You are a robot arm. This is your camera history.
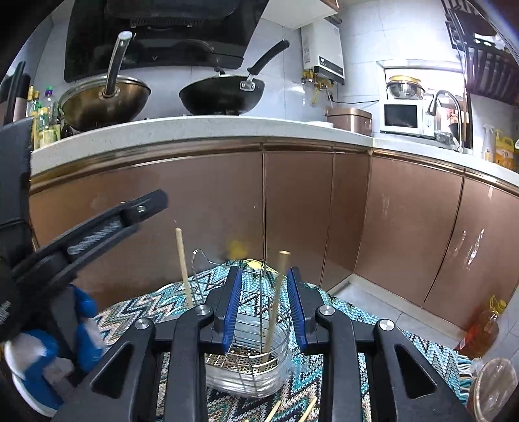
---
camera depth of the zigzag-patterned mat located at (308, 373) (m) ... 0.21
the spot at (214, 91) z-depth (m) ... 0.52
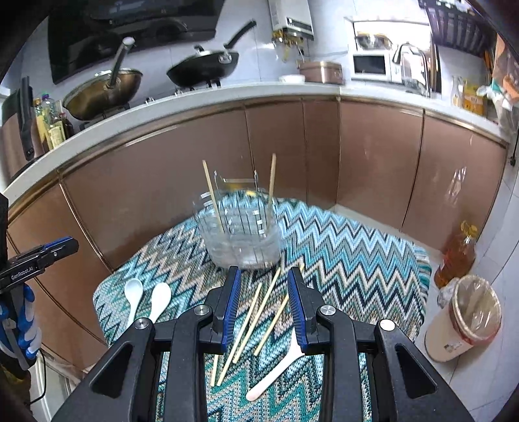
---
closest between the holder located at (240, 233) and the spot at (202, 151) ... holder located at (240, 233)
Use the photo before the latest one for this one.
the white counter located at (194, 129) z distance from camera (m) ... 0.34
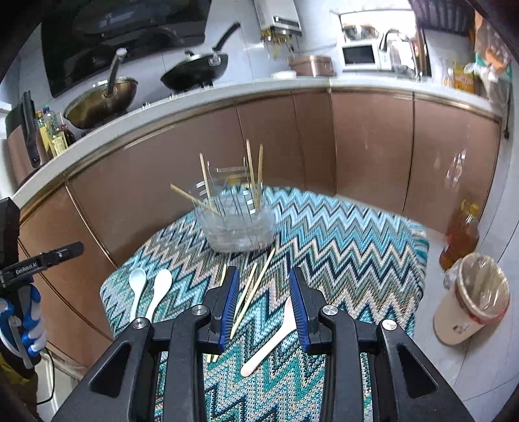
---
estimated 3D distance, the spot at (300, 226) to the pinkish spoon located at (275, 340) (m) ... 0.26
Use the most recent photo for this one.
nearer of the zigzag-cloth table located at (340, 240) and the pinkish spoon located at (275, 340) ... pinkish spoon
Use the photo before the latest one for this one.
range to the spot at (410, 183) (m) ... 0.76
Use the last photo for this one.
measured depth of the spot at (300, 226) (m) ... 0.43
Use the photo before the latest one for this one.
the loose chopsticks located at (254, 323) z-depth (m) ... 0.28
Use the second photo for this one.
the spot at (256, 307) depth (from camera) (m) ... 0.31
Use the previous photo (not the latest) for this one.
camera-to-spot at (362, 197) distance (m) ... 1.03
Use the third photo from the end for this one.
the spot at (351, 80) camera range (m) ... 1.16
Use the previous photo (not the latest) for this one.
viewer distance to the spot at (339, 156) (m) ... 1.02
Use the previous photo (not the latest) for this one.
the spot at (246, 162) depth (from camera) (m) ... 0.64
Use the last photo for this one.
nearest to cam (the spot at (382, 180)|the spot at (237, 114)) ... spot at (237, 114)
